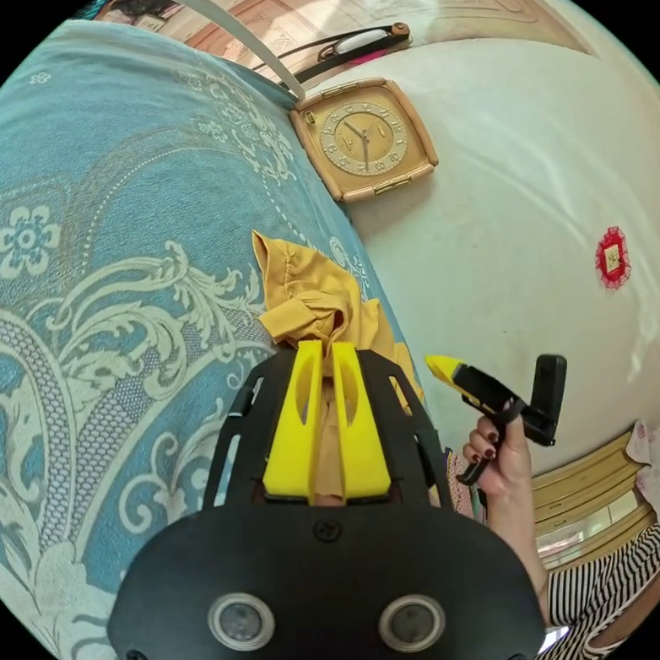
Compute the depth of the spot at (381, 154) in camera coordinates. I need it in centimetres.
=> Roughly 82.6 cm
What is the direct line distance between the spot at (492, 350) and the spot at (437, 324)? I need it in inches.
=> Roughly 15.3 in
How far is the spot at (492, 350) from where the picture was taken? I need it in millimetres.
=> Roughly 1168 mm
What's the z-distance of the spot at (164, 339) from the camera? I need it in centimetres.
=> Roughly 14.8 cm
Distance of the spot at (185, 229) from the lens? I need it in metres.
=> Roughly 0.198 m
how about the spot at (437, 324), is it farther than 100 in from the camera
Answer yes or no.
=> No
